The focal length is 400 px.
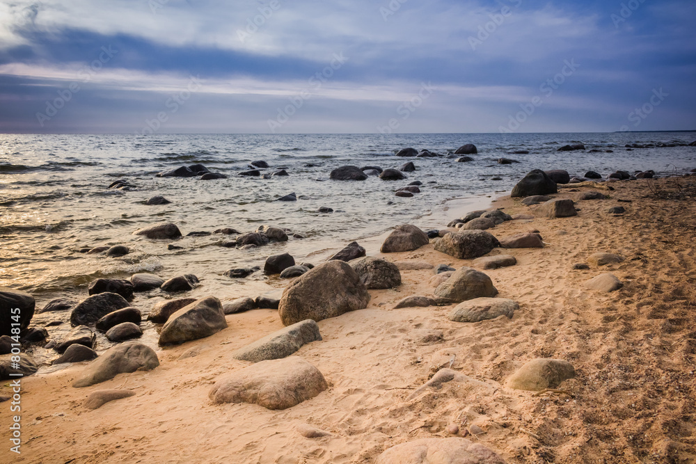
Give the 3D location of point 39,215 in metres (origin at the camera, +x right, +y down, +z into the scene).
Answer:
(-8.08, -0.44, 10.43)

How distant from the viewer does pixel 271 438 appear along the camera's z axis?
2.55m

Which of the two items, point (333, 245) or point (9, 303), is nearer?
point (9, 303)

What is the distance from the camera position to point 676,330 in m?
3.33

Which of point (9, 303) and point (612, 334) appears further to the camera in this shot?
point (9, 303)

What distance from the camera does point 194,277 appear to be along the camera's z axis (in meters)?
6.45

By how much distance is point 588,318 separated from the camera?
3758 millimetres

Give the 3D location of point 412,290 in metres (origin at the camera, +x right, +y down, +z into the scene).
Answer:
(0.86, 0.78, 5.34)

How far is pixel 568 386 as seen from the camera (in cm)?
275

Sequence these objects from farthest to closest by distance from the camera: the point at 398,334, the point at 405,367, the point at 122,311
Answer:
the point at 122,311 → the point at 398,334 → the point at 405,367

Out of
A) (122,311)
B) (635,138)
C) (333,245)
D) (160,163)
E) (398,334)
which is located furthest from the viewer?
(635,138)

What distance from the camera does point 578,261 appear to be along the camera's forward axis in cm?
563

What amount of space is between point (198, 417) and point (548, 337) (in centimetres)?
295

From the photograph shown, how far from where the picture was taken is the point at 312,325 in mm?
4211

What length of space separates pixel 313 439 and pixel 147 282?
4717 mm

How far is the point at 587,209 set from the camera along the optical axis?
30.6 ft

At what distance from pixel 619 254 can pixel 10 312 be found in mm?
7772

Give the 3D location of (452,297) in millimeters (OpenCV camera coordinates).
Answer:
(1222, 768, 4680)

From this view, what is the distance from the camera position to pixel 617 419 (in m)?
2.39

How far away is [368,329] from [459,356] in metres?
1.09

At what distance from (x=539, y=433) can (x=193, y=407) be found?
2397mm

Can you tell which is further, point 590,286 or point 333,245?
point 333,245

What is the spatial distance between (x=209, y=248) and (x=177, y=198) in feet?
21.2
